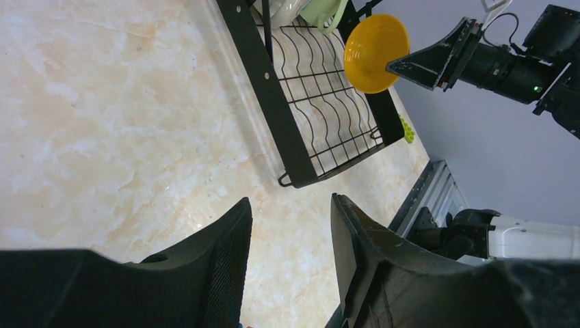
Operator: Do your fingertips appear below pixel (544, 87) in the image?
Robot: yes
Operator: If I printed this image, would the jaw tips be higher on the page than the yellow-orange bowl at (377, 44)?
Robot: no
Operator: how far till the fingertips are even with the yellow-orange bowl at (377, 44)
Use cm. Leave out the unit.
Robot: 38.5
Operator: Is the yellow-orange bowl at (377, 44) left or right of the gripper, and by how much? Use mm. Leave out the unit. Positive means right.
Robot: +137
